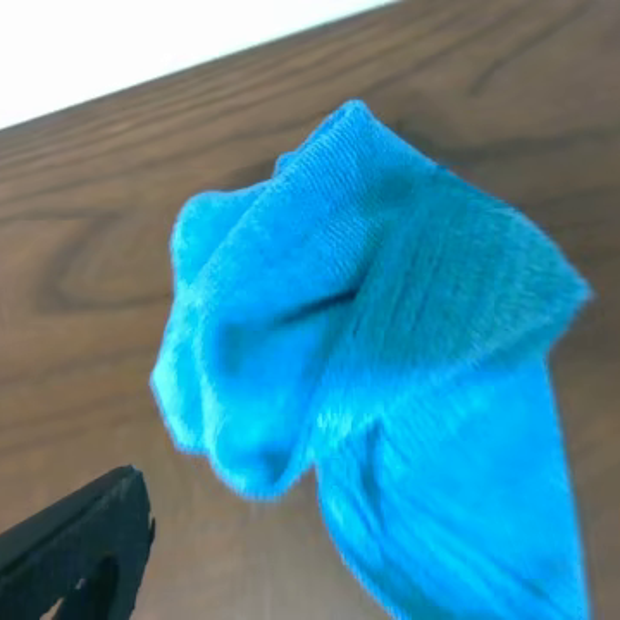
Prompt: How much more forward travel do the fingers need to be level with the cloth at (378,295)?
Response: approximately 0.100 metres

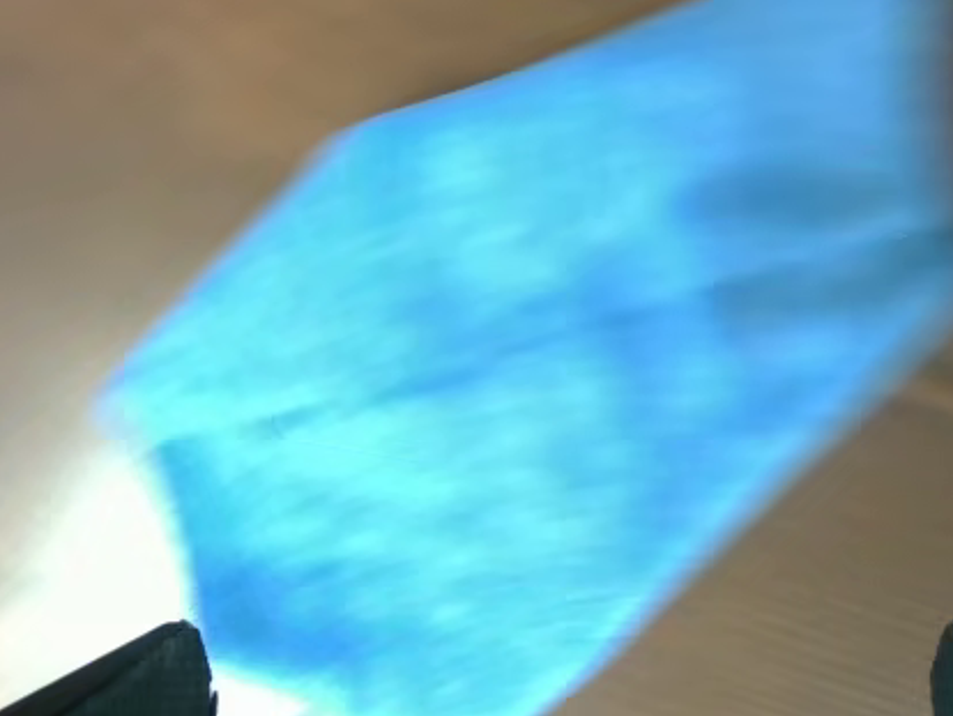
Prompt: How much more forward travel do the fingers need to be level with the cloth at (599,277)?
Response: approximately 0.192 metres

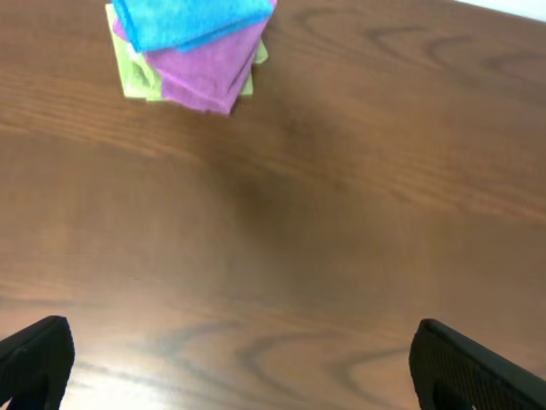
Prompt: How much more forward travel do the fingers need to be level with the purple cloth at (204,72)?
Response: approximately 0.360 metres

